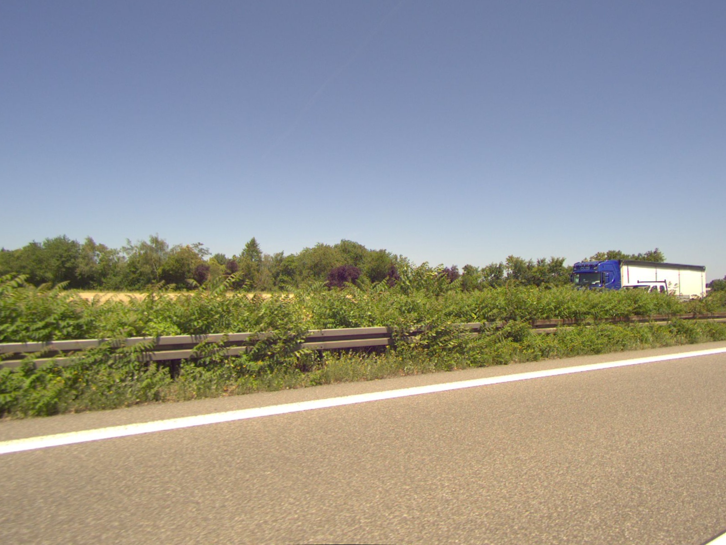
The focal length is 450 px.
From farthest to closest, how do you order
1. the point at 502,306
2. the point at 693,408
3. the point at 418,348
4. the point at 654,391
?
the point at 502,306 > the point at 418,348 > the point at 654,391 > the point at 693,408

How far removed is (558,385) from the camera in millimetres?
6422

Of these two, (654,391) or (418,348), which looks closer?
(654,391)

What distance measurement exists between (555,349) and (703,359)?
106 inches

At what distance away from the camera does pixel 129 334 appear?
543cm

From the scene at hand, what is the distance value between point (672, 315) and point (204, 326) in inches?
483

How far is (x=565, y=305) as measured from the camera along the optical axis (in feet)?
33.6

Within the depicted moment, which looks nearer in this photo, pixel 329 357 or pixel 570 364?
pixel 329 357

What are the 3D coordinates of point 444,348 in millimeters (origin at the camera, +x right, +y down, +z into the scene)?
(1443, 1301, 8028)

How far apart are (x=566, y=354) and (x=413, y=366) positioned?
3.65 meters

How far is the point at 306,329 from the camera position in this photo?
6.81 metres

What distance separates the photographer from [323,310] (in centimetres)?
786

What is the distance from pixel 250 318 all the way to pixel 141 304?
1.87 metres

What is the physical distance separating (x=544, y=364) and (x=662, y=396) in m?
2.17

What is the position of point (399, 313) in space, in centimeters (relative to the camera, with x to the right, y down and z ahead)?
(63, 70, 799)

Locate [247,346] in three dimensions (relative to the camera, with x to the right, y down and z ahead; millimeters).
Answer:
(-1650, 1014, 6305)

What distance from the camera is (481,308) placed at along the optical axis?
8868 mm

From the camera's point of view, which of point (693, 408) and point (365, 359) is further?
point (365, 359)

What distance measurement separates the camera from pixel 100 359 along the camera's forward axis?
16.9 feet

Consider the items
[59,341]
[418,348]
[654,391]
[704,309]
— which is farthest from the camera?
[704,309]

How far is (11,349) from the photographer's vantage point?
485 centimetres

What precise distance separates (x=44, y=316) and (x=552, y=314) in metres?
9.46

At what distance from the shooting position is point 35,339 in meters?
4.95
